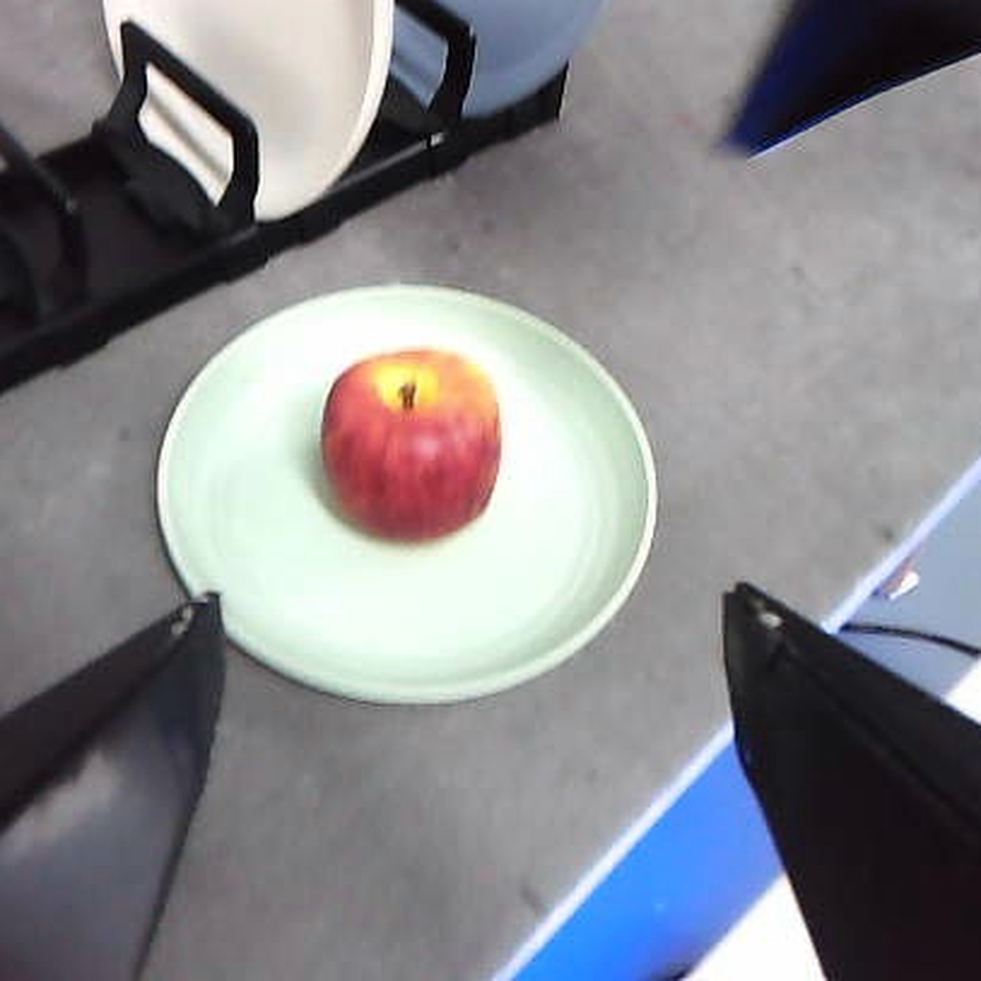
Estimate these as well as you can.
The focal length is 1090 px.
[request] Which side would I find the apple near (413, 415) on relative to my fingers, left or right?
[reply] left
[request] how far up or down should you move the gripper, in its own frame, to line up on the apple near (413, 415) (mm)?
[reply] Down: 72 mm.
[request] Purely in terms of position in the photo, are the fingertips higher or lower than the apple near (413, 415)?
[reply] Lower.
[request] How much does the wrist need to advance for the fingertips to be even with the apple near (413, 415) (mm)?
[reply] About 258 mm.
